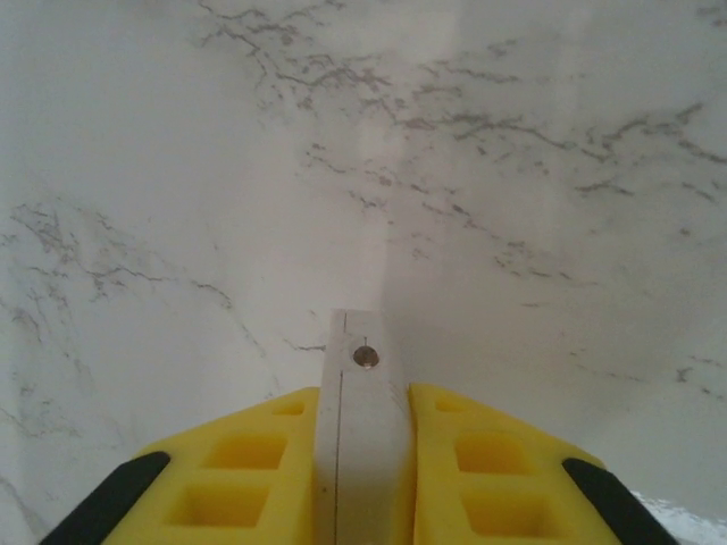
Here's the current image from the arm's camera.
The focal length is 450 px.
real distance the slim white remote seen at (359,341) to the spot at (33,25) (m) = 0.177
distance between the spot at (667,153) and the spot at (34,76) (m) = 0.210
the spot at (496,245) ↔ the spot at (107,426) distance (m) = 0.189
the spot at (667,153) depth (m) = 0.081
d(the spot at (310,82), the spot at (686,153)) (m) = 0.084
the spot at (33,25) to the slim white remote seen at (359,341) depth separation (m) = 0.076
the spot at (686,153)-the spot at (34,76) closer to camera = spot at (686,153)
